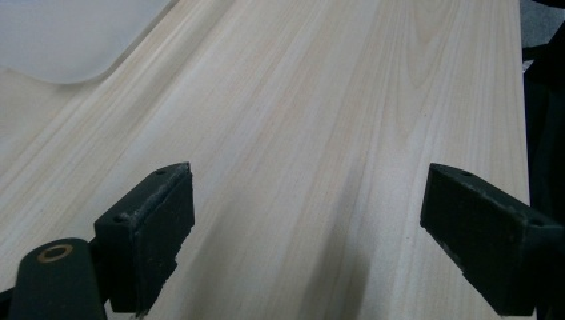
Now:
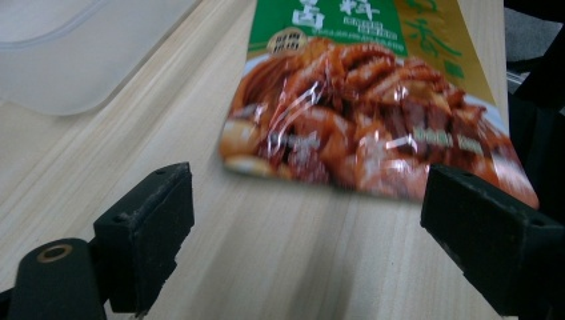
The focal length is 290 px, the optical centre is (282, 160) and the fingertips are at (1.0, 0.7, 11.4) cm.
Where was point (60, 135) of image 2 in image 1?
[62, 104]
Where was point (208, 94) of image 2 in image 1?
[215, 65]
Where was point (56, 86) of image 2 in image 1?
[58, 49]
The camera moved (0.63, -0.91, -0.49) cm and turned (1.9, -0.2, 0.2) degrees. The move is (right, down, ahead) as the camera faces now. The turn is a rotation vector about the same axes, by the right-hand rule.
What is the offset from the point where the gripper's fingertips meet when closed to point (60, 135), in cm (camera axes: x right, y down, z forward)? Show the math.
In image 1: (62, 104)
Lens distortion: small
With the camera's turn undone = (62, 104) rotated by (-1.9, 0.2, -0.2) degrees = (65, 115)
Disparity in y = 115 − 135 = -20 px
Pixels from centre = 115 − 160 = -45 px
Depth = (focal length × move down − pixels from centre × move ahead) / disparity = (290 × (-0.91) − (-45) × (-0.49)) / (-20) = (-263.9 − 22.05) / (-20) = -285.95 / (-20) = 14.3 cm
Right of the camera ≈ -11.1 cm
Down from the camera ≈ -1.2 cm
Offset = (right, down, depth) − fingertips = (-11.1, -1.2, 14.3) − (1.0, 0.7, 11.4) = (-12.1, -1.9, 2.9) cm
Is that point where the fingertips would close? no
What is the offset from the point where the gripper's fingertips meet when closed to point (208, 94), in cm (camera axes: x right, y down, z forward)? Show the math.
In image 1: (215, 65)
Lens distortion: small
With the camera's turn undone = (215, 65) rotated by (-1.9, 0.2, -0.2) degrees = (216, 76)
Disparity in y = 76 − 94 = -18 px
Pixels from centre = 76 − 160 = -84 px
Depth = (focal length × move down − pixels from centre × move ahead) / disparity = (290 × (-0.91) − (-84) × (-0.49)) / (-18) = (-263.9 − 41.16) / (-18) = -305.06 / (-18) = 16.9 cm
Right of the camera = (x − centre x) × depth / focal length = (208 − 282) × 16.9 / 290 = -4.3 cm
Down from the camera = (y − centre y) × depth / focal length = (94 − 160) × 16.9 / 290 = -3.8 cm
Offset = (right, down, depth) − fingertips = (-4.3, -3.8, 16.9) − (1.0, 0.7, 11.4) = (-5.3, -4.5, 5.5) cm
Is that point where the fingertips would close? no
